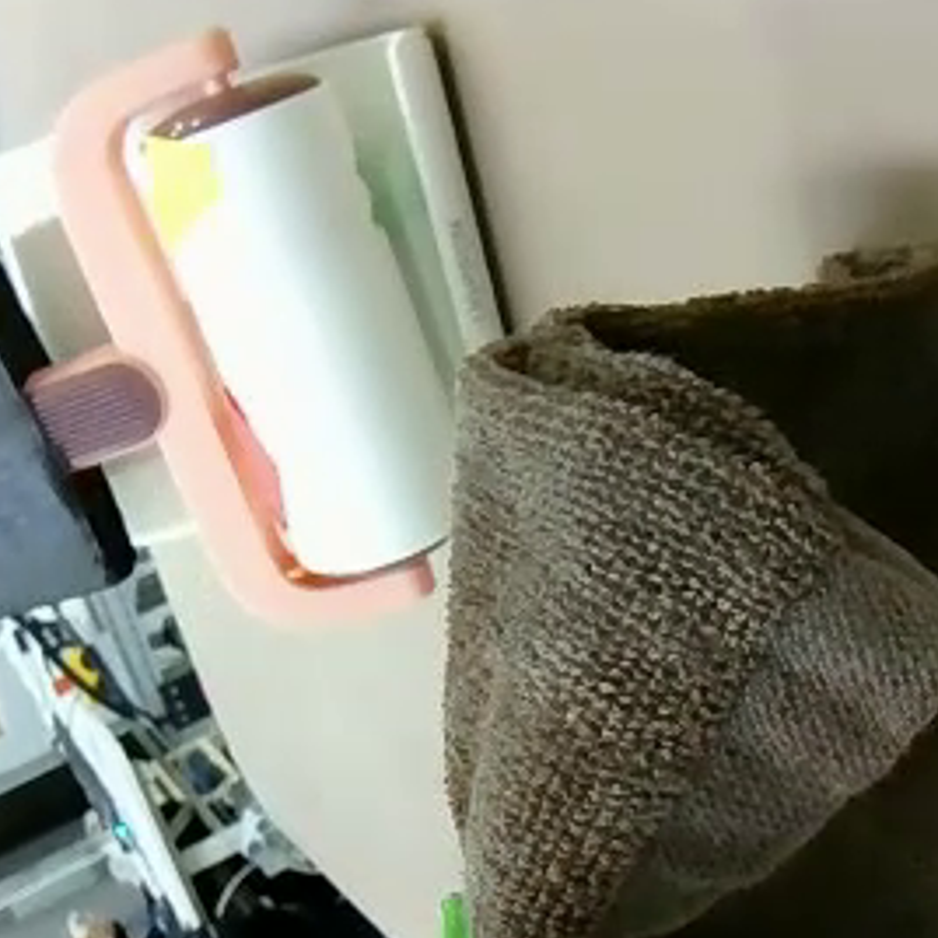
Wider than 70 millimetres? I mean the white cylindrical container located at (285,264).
No
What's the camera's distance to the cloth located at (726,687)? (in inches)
Approx. 4.4 inches
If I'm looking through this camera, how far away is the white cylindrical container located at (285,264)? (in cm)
Approx. 25.9 centimetres
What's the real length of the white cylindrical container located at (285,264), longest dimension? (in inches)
Approx. 4.5 inches
